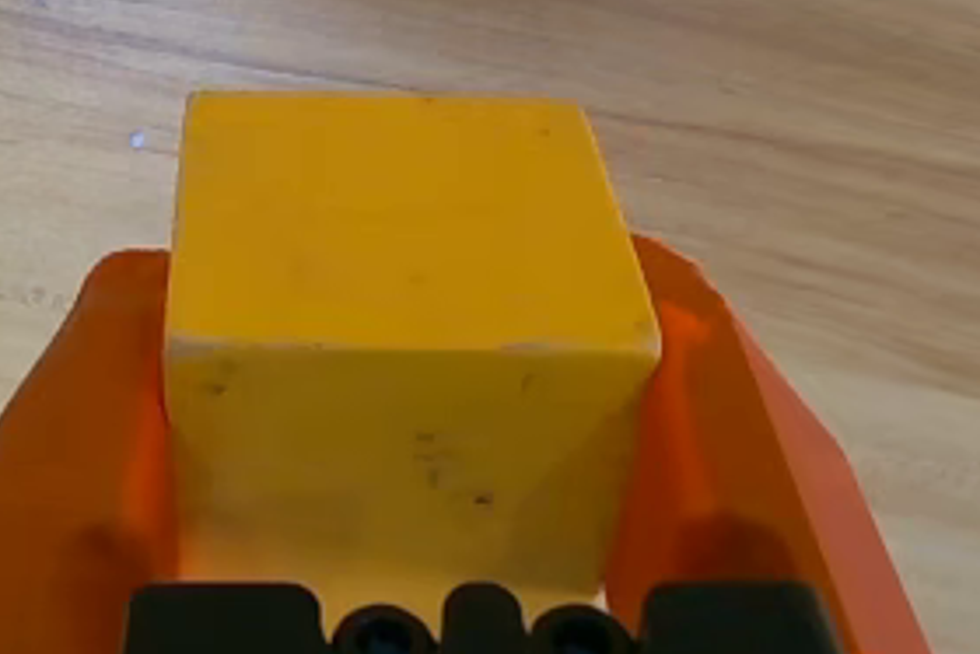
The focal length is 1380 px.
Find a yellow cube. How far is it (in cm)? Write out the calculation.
Position in the image: (404, 327)
Opposite edges: (166, 360), (659, 360)
Apparent size = 659 - 166 = 493 px
Real size ≈ 4.0 cm
Depth = focal length · real size / apparent size = 1380 · 4.0 / 493 = 11.2 cm
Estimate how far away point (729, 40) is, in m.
0.223
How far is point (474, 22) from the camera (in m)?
0.223
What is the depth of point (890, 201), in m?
0.234
